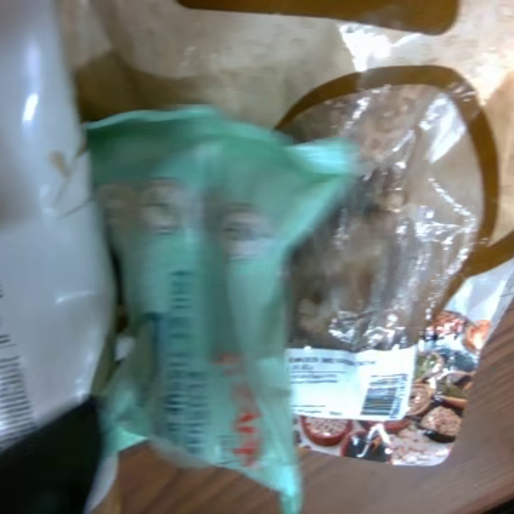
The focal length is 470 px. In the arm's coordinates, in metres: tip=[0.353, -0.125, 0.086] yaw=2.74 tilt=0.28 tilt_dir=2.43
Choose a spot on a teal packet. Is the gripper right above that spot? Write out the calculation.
Teal packet: at (217, 194)
Where the gripper would land: (272, 300)
Error right in the picture ~ -0.012 m
Error up in the picture ~ 0.030 m
Picture right, in the arm's axes = (cos(yaw), sin(yaw)) = (cos(2.74), sin(2.74)) = (-0.920, 0.391)
Picture up, in the arm's axes = (-sin(yaw), cos(yaw)) = (-0.391, -0.920)
Move = error right * picture right + error up * picture up = -0.012 * (-0.920, 0.391) + 0.030 * (-0.391, -0.920) = (-0.001, -0.032) m
Goal = tip + move = (0.353, -0.125) + (-0.001, -0.032) = (0.352, -0.157) m
Length of the move = sqrt((-0.001)**2 + (-0.032)**2) = 0.032 m
Lined up (within 0.02 m)? 0.032 >= 0.02, so no
